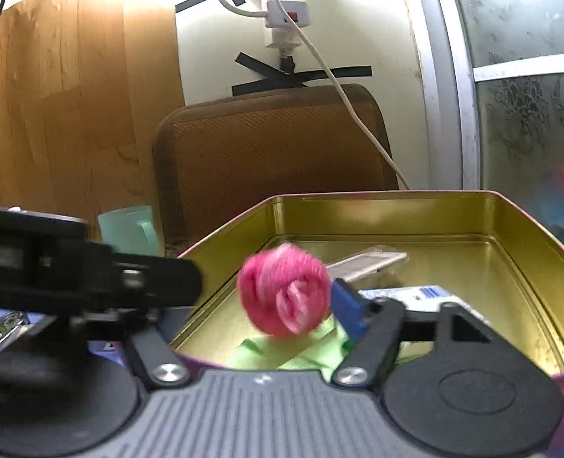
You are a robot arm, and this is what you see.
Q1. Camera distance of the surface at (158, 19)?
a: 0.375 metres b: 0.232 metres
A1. a

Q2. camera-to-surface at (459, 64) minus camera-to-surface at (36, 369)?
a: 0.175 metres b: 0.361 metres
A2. b

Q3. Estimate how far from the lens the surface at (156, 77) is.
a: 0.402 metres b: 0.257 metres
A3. a

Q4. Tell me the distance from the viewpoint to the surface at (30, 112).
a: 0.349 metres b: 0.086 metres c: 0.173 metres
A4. a

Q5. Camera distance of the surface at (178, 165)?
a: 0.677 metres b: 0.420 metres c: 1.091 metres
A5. b

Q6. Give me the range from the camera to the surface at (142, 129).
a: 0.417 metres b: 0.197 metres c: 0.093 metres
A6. a

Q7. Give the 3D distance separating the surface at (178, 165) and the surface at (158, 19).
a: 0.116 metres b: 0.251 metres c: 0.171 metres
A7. b

